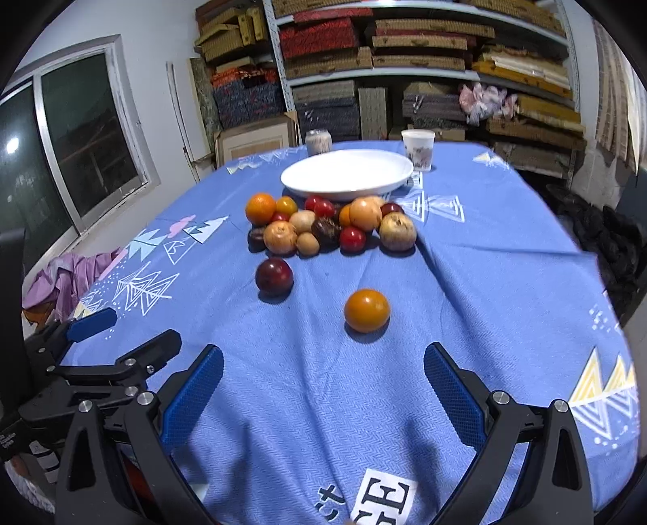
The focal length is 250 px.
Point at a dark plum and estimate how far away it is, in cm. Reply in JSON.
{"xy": [274, 276], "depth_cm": 25.6}
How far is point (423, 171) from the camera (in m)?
0.47
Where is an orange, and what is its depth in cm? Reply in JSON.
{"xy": [366, 310], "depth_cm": 20.4}
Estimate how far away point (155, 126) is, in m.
1.07
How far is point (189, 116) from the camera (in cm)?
127.1
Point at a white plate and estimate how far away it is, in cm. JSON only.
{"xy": [348, 174], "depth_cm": 48.5}
